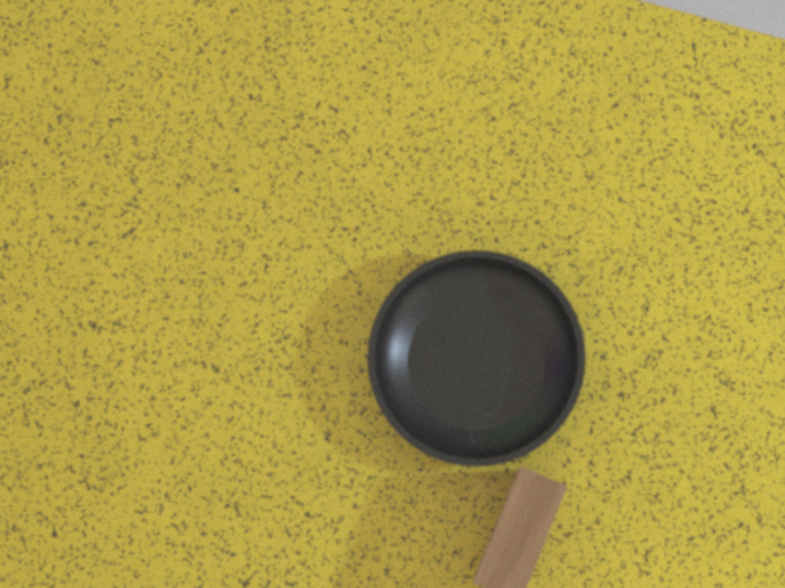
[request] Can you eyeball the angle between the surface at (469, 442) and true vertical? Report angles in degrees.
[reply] 55
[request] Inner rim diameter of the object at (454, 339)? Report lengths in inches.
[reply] 5.1
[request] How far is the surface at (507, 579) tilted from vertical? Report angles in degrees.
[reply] 90
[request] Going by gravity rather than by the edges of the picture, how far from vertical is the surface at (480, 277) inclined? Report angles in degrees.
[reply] 54
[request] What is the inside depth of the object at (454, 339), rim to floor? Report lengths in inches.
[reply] 0.9
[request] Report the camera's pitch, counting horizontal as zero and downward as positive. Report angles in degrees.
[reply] 79
